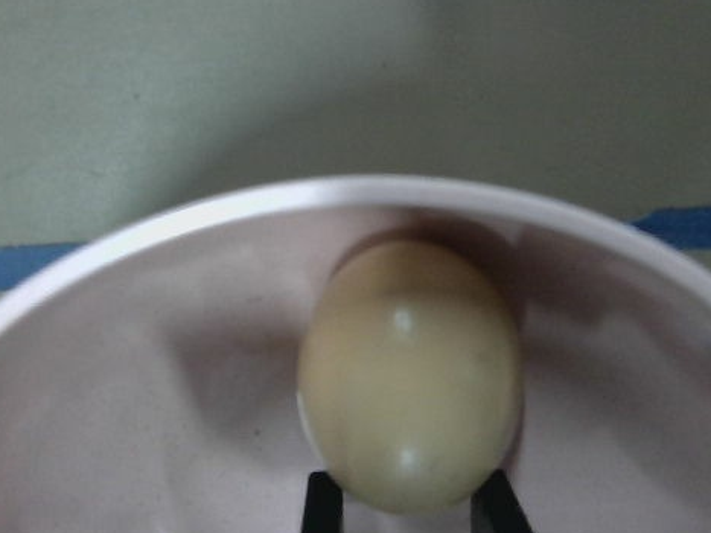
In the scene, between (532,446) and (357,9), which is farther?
(532,446)

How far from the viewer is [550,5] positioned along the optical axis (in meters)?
0.145

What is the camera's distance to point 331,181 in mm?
152

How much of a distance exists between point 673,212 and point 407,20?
0.073 meters

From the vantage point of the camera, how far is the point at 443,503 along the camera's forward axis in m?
0.130

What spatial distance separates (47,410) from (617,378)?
0.419 ft

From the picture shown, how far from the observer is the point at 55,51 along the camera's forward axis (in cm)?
14.5

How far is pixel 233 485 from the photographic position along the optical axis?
164 mm

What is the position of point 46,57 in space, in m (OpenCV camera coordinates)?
(-0.064, -0.043, 0.145)

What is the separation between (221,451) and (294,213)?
58mm

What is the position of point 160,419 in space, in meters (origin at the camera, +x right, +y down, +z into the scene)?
(-0.044, 0.035, 0.159)

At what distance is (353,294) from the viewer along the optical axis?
137mm

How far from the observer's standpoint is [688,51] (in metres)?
0.149

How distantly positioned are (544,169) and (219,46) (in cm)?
7.4

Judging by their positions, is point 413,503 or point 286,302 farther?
point 286,302

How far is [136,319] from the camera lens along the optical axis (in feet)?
0.508

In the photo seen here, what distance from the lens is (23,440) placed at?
0.160 m

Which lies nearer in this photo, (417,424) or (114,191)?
(417,424)

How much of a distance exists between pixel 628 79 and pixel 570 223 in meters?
0.032

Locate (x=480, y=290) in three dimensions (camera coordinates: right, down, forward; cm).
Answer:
(2.4, 0.5, 13.8)

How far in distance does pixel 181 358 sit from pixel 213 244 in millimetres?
26
